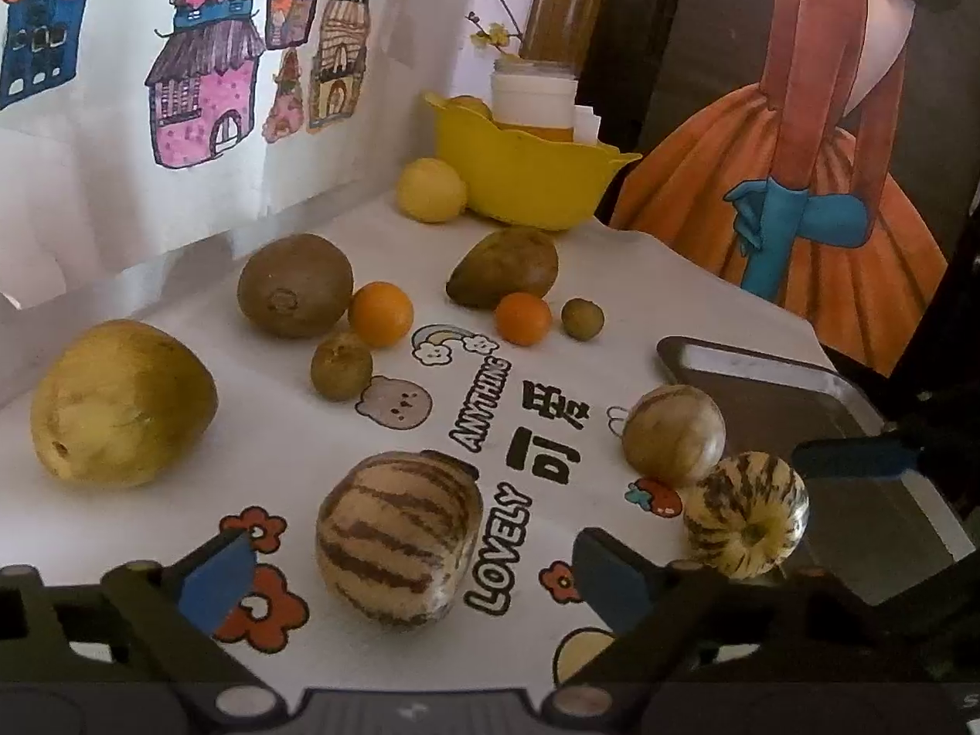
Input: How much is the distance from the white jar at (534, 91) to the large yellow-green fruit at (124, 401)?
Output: 46.0 cm.
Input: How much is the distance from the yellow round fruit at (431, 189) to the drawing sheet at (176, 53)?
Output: 28.5 cm.
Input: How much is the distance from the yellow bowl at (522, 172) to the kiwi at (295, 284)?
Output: 29.6 cm.
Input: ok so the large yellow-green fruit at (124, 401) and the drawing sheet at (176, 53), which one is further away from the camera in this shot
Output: The drawing sheet.
